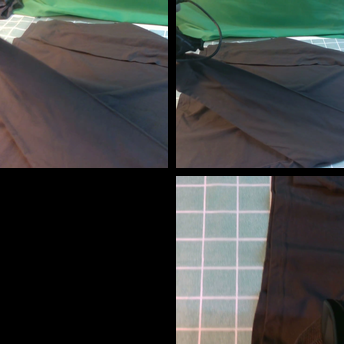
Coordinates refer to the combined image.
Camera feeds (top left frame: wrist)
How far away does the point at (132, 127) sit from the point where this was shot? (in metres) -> 0.42 metres.
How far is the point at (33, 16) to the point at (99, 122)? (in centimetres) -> 51 centimetres.
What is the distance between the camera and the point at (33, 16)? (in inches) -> 31 inches.
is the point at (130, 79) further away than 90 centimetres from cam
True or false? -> False.
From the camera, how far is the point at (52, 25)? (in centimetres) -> 68 centimetres.
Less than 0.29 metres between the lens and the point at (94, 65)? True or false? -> False.
